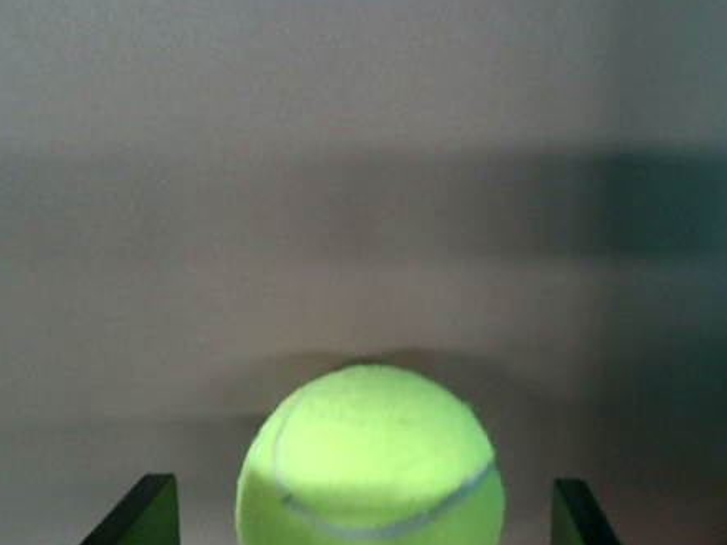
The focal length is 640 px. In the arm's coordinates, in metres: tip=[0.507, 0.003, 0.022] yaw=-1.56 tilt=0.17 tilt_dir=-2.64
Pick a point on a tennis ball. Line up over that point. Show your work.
Tennis ball: pixel (369, 494)
Going straight down, the gripper lands at: (370, 494)
Gap right in the picture: about -0.001 m
Gap up in the picture: about 0.006 m
Picture right, in the arm's axes = (cos(yaw), sin(yaw)) = (cos(-1.56), sin(-1.56)) = (0.011, -1.000)
Picture up, in the arm's axes = (-sin(yaw), cos(yaw)) = (1.000, 0.011)
Move = gap right * picture right + gap up * picture up = -0.001 * (0.011, -1.000) + 0.006 * (1.000, 0.011) = (0.006, 0.001) m
Goal = tip + move = (0.507, 0.003) + (0.006, 0.001) = (0.513, 0.004) m
Length of the move = sqrt(0.006^2 + 0.001^2) = 0.006 m
Already lined up (within 0.02 m)? 0.006 < 0.02, so yes
